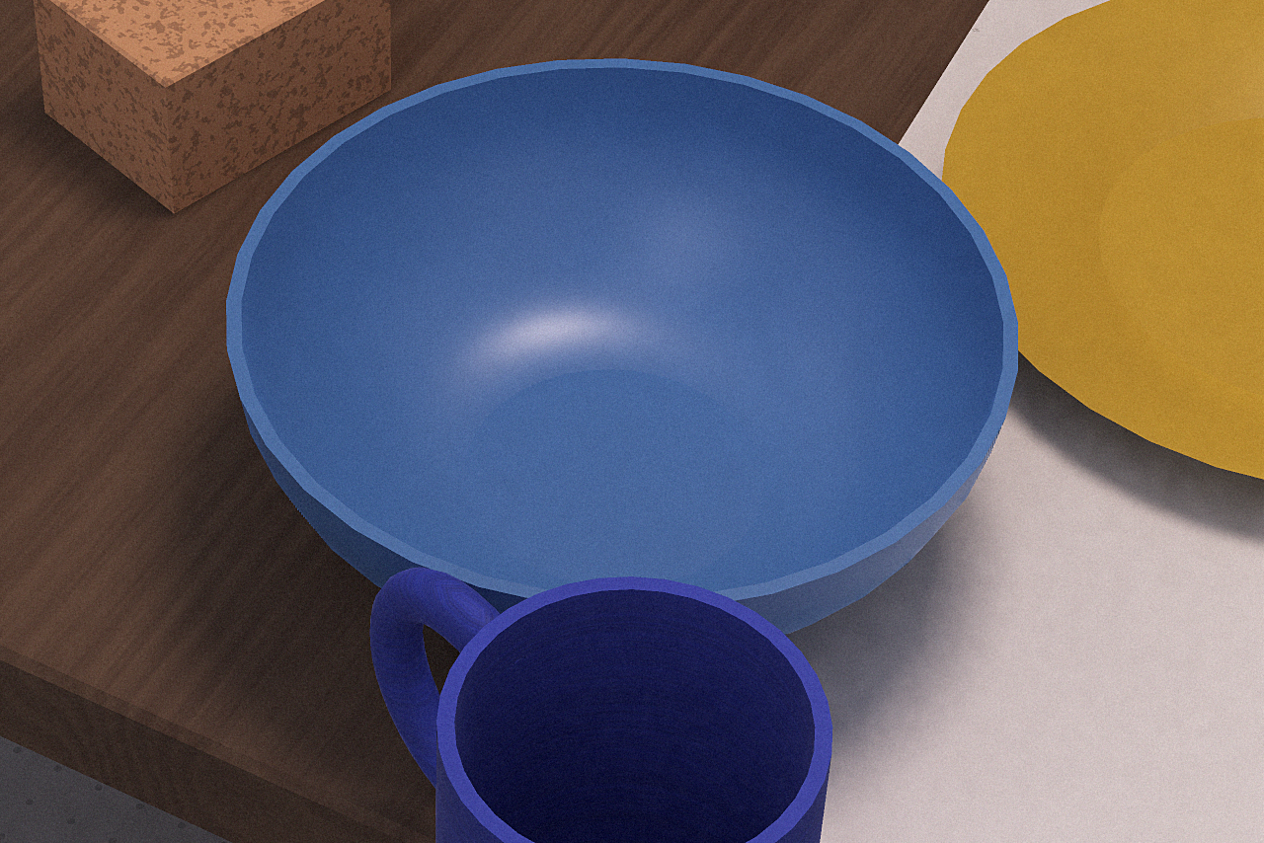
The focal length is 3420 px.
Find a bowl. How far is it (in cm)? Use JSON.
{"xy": [622, 339], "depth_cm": 74.4}
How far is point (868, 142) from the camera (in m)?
0.724
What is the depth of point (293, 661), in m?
0.683
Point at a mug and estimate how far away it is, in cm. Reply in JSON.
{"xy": [605, 714], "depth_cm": 61.9}
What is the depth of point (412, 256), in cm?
73.5
